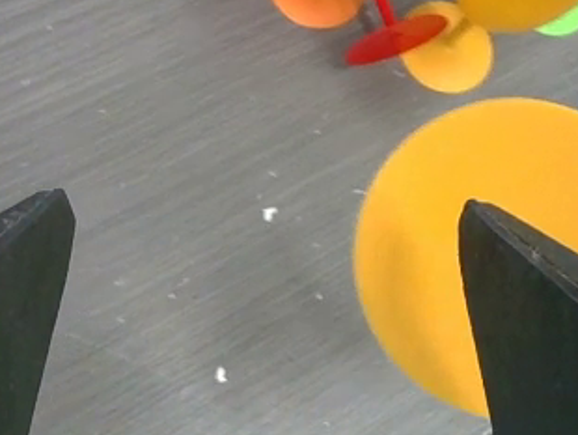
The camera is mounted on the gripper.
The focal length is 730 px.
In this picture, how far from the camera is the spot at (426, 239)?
roughly 18.0 centimetres
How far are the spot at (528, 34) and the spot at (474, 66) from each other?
roughly 5.6 centimetres
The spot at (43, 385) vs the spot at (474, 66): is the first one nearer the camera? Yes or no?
yes
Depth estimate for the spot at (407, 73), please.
roughly 52.8 centimetres
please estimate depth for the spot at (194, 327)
roughly 46.6 centimetres
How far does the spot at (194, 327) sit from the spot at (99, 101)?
roughly 16.1 centimetres
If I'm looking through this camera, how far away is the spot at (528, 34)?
roughly 55.3 centimetres
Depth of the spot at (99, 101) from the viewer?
roughly 48.2 centimetres
